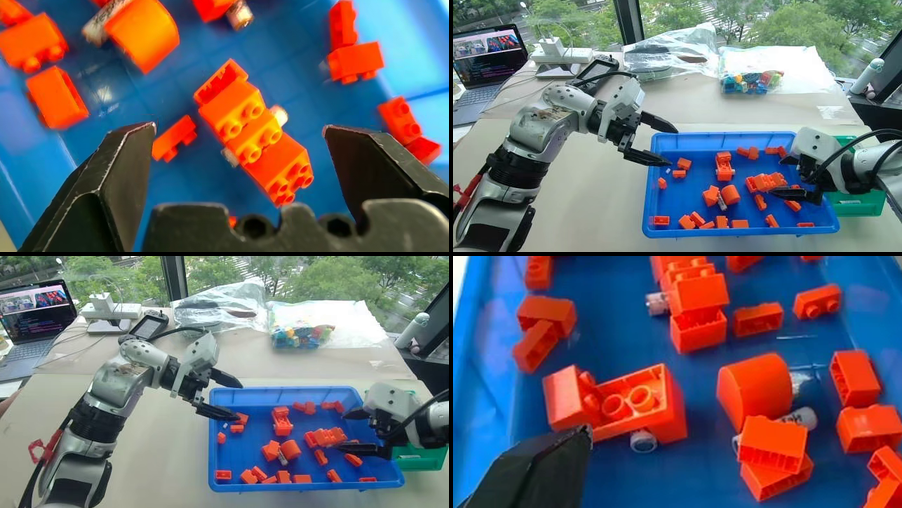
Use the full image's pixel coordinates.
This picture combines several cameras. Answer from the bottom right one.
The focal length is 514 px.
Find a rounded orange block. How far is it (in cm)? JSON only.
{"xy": [752, 388], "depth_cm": 25.8}
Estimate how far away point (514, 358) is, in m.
0.286
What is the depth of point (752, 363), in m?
0.264
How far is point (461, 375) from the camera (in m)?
0.221
